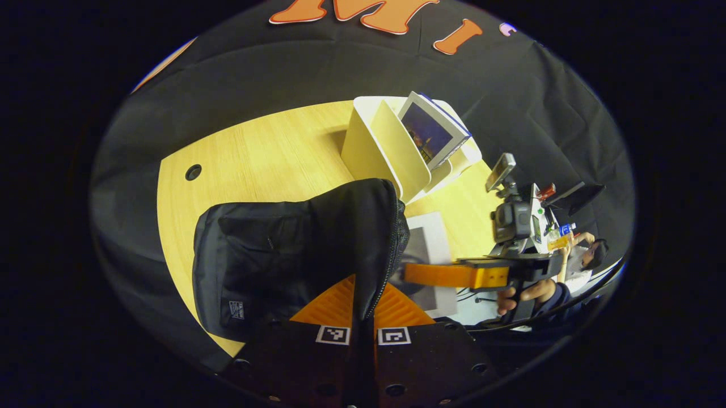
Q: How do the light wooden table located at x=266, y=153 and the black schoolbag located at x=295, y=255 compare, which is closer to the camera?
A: It's the black schoolbag.
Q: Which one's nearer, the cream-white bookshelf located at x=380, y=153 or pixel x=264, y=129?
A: The cream-white bookshelf located at x=380, y=153 is nearer the lens.
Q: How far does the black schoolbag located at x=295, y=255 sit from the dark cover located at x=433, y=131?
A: 14.8 in
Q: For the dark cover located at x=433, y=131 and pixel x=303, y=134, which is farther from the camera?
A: Pixel x=303, y=134 is more distant.
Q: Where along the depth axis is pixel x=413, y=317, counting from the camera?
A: Roughly 3.1 in from the viewpoint.
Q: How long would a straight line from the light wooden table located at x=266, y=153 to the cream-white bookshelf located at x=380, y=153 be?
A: Close to 12.0 in.
